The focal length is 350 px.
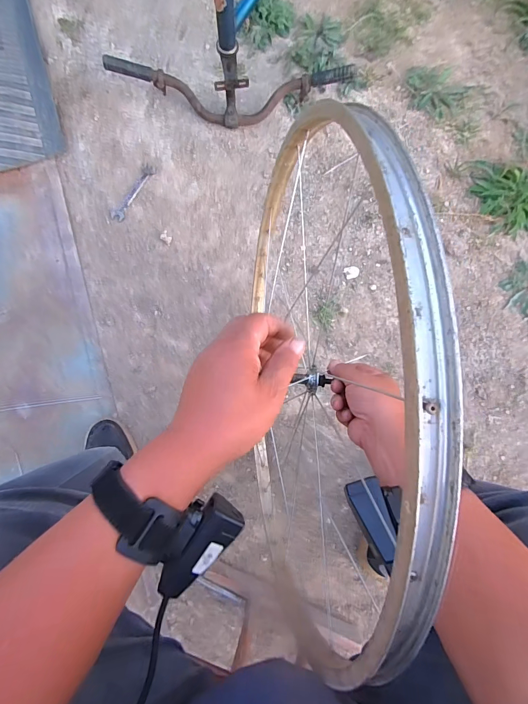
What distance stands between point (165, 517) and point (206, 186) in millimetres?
754

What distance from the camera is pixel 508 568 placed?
10.21 inches

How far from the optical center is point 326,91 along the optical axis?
2.816 ft

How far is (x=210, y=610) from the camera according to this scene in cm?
66.3

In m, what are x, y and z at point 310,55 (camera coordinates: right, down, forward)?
(0.114, -0.726, 0.854)

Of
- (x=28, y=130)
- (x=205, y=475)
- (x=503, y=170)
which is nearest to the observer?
(x=205, y=475)

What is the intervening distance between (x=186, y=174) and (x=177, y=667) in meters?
0.844

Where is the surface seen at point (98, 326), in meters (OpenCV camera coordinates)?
(-0.346, -0.053, 0.733)

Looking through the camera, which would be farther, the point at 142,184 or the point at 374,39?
the point at 374,39

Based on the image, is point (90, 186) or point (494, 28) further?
point (494, 28)

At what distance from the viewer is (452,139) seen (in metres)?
0.885

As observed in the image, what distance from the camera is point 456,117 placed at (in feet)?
2.905

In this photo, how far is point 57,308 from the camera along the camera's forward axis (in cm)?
72.5

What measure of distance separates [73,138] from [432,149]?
0.858m

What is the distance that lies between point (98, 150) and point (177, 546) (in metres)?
0.854

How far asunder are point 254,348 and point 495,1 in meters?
1.295

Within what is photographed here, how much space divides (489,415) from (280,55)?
3.186 feet

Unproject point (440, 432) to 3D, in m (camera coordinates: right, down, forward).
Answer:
(0.091, 0.041, 0.180)

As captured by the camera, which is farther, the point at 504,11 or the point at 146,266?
the point at 504,11

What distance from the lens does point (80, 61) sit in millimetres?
801

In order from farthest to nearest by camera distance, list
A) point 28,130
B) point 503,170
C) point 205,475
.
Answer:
1. point 503,170
2. point 28,130
3. point 205,475

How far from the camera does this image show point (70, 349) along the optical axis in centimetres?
71.9

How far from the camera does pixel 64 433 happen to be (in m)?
0.693
